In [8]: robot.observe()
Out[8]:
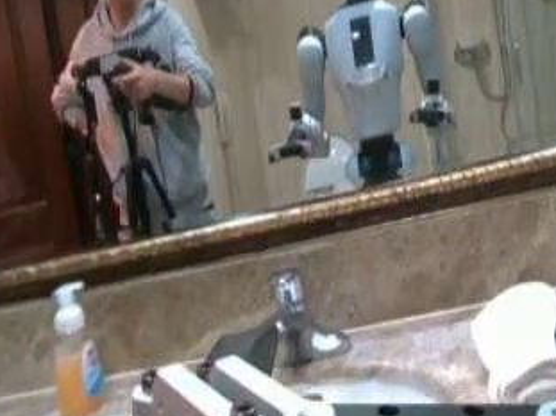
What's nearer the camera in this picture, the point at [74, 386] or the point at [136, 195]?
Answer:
The point at [74, 386] sits closer.
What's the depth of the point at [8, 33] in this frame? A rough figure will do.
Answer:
210 centimeters from the camera.
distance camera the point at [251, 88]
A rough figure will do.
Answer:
It's 284 centimeters away.
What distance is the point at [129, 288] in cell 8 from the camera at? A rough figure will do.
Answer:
Roughly 91 centimeters from the viewpoint.
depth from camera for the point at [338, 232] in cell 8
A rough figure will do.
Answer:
I'd estimate 81 centimeters.
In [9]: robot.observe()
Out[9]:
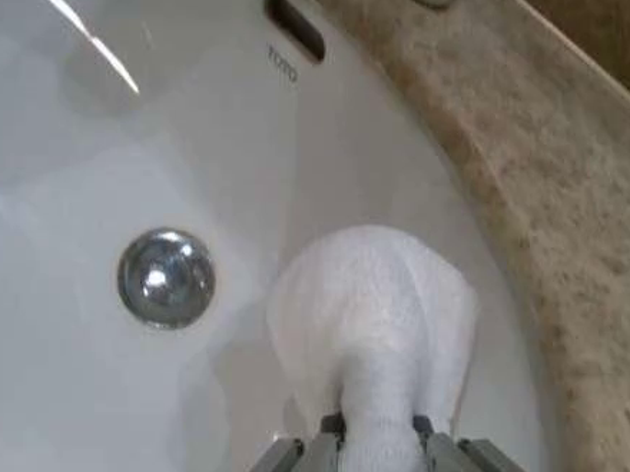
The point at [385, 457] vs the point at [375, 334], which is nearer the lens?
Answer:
Going with the point at [385, 457].
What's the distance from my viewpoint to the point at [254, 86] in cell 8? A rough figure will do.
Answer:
About 283 centimeters from the camera.
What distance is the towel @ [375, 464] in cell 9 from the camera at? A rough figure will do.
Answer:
The towel @ [375, 464] in cell 9 sits about 16 centimeters away.
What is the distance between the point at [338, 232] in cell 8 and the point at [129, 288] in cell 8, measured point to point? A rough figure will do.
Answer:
Just about 32 centimeters.
